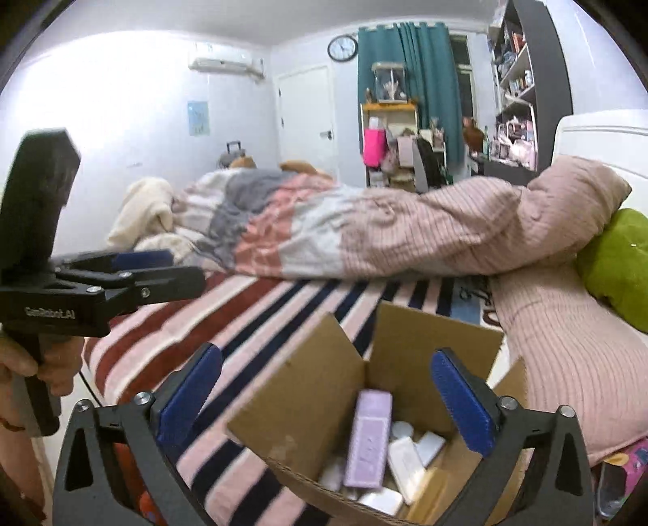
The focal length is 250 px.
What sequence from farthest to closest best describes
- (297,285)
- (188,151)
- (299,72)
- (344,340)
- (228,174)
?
1. (299,72)
2. (188,151)
3. (228,174)
4. (297,285)
5. (344,340)

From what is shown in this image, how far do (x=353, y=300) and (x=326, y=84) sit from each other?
320.2 cm

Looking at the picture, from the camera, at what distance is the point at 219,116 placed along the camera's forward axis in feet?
7.541

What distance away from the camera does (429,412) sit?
238mm

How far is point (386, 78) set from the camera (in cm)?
201.4

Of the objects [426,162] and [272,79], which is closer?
[426,162]

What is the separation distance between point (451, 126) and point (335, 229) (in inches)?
96.24

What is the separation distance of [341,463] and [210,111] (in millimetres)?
3124

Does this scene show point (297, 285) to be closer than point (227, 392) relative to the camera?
No

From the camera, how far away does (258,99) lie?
105.22 inches

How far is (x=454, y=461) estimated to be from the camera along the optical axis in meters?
0.180

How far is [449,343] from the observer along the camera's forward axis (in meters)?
0.208

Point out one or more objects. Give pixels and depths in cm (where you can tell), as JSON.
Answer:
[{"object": "pink pillow", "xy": [567, 340]}, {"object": "open cardboard box", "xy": [307, 388], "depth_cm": 19.8}, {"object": "lilac box", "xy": [368, 441], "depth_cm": 21.2}, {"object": "gold box", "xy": [425, 497]}]

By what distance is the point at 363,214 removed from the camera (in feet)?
1.939

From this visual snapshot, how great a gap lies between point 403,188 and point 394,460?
2691mm

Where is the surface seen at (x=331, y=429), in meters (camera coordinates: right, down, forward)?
(0.009, 0.154, 0.218)

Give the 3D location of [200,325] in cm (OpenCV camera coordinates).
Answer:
(-26.2, 10.6, 48.5)

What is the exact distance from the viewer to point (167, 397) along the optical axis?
2.60 inches
